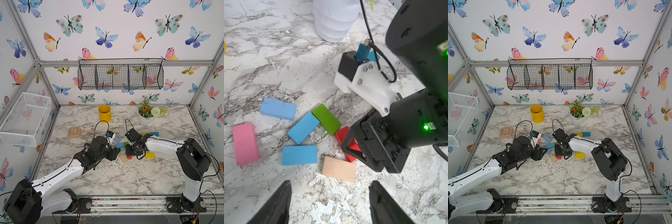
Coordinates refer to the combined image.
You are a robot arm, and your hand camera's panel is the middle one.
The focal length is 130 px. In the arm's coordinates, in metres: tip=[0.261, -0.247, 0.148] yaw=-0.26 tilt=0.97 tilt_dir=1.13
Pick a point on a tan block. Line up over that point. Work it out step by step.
Tan block: pixel (339, 168)
Going straight down, the gripper lands at: (310, 184)
Offset right in the image ≈ 0.047 m
Offset up in the image ≈ 0.023 m
Image right, in the arm's axes = (cos(yaw), sin(yaw)) = (cos(-0.26), sin(-0.26)) = (0.966, -0.257)
Image up, in the arm's axes = (-sin(yaw), cos(yaw)) = (0.257, 0.966)
Move = offset right · image right + offset up · image up = 0.047 · (0.966, -0.257) + 0.023 · (0.257, 0.966) = (0.051, 0.010) m
New position = tip + move = (0.261, -0.247) + (0.051, 0.010) = (0.312, -0.237) m
Length of the move = √(0.051² + 0.010²) = 0.052 m
Lined up before moving (within 0.02 m)? 0.052 ≥ 0.02, so no
